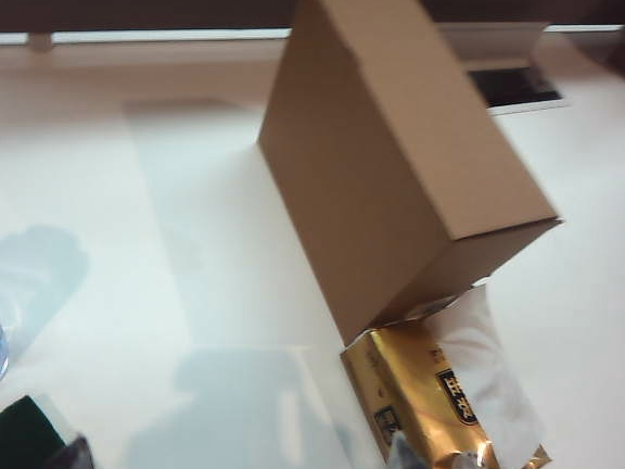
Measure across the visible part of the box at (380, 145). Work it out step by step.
Actual size: about 19.6 cm
Edges: (280, 190), (482, 100)
Size in pixels = sqrt((482 - 280)^2 + (190 - 100)^2) = 221 px
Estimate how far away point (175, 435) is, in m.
0.348
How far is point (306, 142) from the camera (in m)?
0.415
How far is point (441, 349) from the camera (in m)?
0.373
